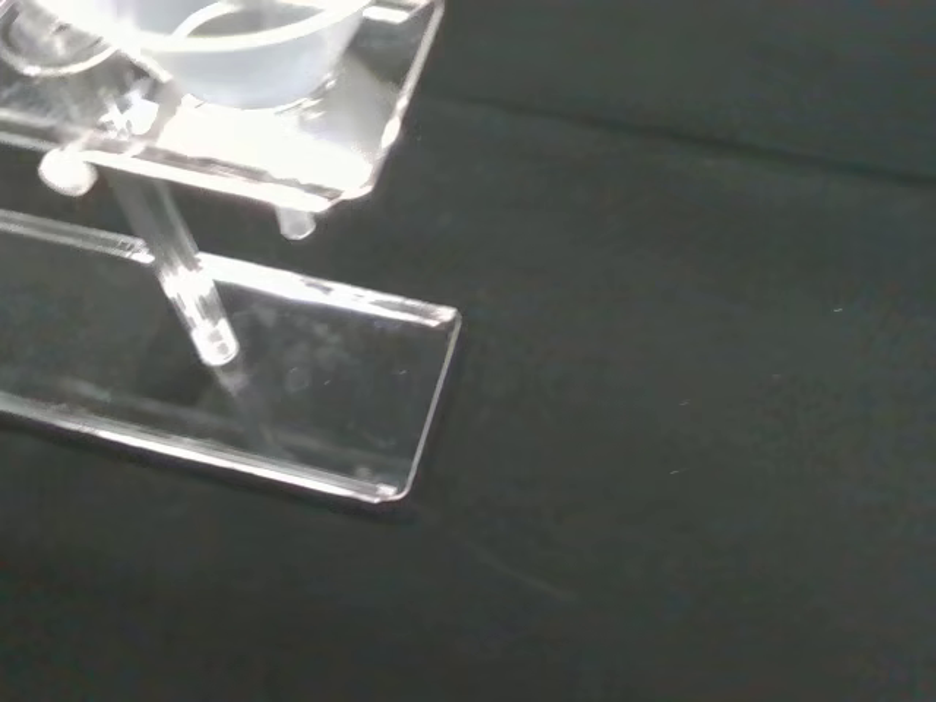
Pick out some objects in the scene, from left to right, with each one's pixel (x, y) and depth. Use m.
clear acrylic rack: [144, 338]; 0.405 m
translucent plastic cup: [230, 53]; 0.200 m

